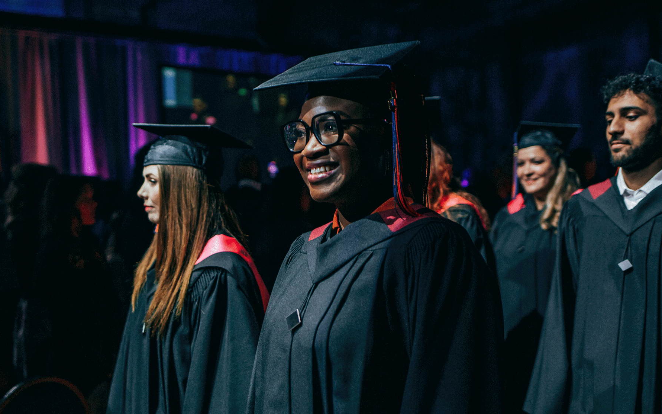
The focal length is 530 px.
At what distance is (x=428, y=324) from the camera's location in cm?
109

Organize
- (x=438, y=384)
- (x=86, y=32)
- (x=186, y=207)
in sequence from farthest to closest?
1. (x=86, y=32)
2. (x=186, y=207)
3. (x=438, y=384)

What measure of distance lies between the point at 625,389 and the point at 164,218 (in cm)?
202

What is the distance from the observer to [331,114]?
4.10ft

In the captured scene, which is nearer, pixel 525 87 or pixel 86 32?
pixel 86 32

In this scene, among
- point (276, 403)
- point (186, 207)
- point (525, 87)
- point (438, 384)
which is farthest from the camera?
point (525, 87)

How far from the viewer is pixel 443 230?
1.18 meters

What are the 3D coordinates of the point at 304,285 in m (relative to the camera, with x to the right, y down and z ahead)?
(-0.07, 0.19, 1.32)

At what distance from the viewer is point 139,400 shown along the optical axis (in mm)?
2046

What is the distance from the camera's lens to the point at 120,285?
4.14m

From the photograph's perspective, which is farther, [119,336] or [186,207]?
[119,336]

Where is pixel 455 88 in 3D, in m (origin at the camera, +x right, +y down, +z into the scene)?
(2.25, -2.14, 9.57)

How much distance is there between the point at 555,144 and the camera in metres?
3.92

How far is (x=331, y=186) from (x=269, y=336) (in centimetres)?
42

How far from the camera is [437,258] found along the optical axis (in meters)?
1.13

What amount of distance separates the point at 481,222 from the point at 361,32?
6.87 metres

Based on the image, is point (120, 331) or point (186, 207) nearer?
point (186, 207)

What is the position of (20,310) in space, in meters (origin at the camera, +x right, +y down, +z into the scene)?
(-1.93, 0.64, 3.30)

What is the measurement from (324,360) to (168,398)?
102cm

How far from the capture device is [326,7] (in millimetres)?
8981

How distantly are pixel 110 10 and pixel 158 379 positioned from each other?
7.03 m

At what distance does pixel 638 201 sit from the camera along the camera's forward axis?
7.69ft

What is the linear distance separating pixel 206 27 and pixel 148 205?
6903 mm
